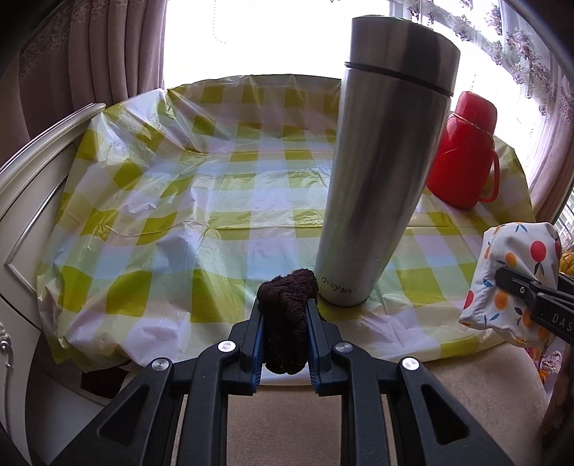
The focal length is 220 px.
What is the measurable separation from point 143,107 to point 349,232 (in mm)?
484

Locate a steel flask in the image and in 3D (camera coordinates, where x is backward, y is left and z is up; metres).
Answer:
(380, 171), at (-0.103, -0.051, 0.039)

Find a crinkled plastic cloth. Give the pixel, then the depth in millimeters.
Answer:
(151,214), 294 millimeters

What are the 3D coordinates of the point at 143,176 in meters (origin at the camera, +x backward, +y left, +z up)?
(-0.333, 0.258, 0.130)

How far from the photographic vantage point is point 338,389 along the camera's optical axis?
6.2cm

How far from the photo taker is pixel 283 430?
11.9cm

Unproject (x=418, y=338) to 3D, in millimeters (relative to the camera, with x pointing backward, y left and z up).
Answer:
(-163, -123, -84)

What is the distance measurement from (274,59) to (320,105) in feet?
0.684

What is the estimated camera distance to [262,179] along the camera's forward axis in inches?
14.08

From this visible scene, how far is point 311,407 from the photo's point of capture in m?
0.131

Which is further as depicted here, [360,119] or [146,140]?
[146,140]

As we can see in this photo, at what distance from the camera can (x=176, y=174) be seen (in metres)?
0.373

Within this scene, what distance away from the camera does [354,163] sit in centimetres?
10.8

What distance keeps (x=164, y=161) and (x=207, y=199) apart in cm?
17.5

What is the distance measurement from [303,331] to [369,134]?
0.098 metres

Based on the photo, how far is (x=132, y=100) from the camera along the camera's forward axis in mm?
299

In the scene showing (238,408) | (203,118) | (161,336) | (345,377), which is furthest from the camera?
(203,118)

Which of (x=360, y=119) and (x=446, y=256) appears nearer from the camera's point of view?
(x=360, y=119)

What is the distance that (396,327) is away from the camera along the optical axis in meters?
0.179
